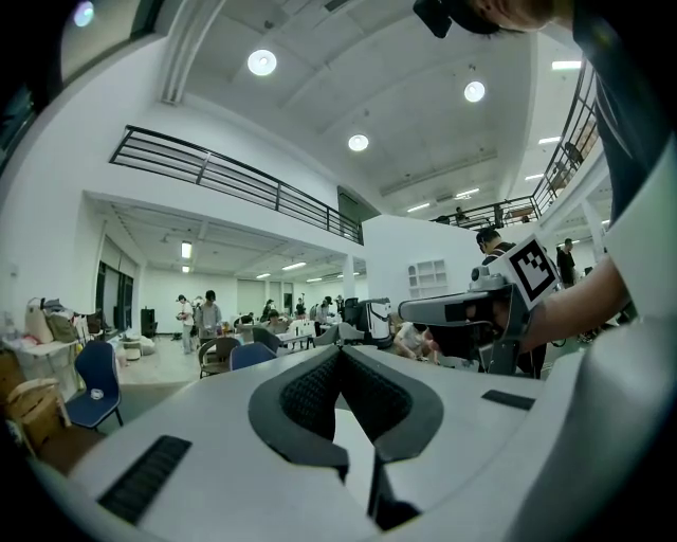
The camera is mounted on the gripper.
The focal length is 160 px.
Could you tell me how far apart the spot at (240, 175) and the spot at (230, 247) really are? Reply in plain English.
Roughly 2.08 m.

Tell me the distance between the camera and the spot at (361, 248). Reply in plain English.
5.82 m, roughly.

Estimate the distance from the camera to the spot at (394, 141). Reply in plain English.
Maybe 5.22 m.

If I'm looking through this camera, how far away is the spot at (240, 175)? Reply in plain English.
I'd say 2.78 m.

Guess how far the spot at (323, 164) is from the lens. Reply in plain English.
Around 4.79 m.

